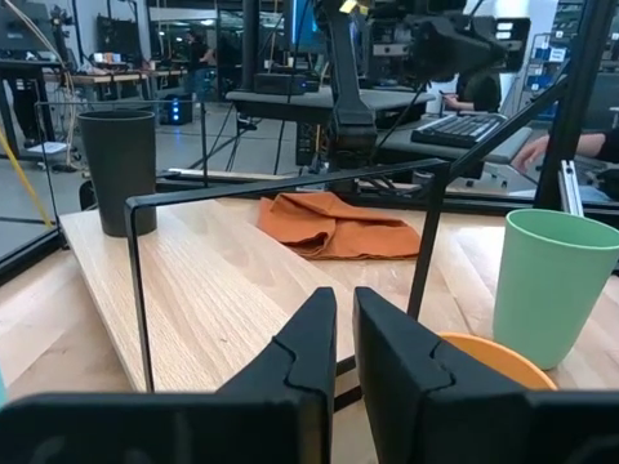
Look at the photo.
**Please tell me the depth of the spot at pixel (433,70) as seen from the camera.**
The spot at pixel (433,70) sits 41.7 centimeters from the camera.

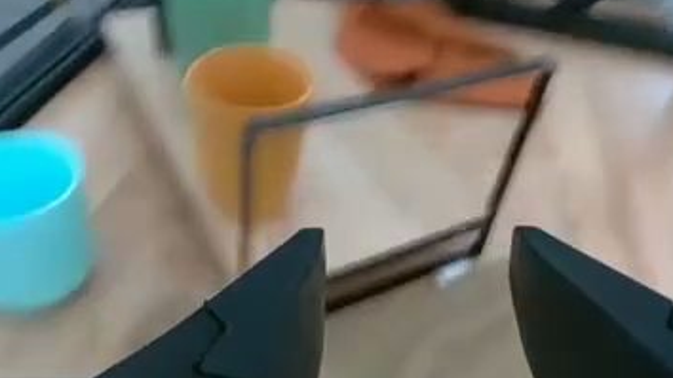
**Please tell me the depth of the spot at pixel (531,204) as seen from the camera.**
The spot at pixel (531,204) sits 55.1 centimeters from the camera.

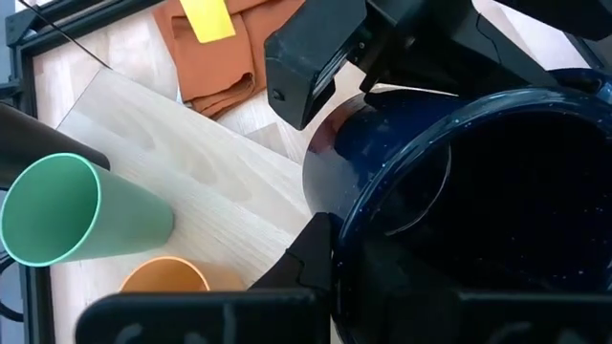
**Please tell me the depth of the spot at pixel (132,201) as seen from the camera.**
The spot at pixel (132,201) sits 26.9 centimeters from the camera.

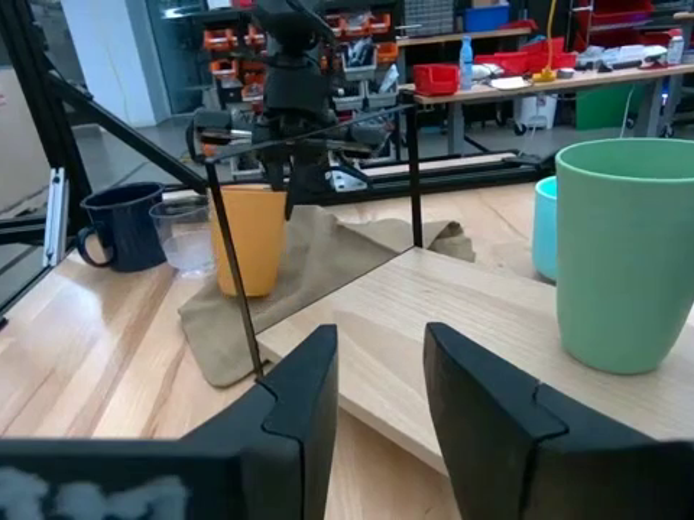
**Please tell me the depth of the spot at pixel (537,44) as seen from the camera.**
The spot at pixel (537,44) sits 237.7 centimeters from the camera.

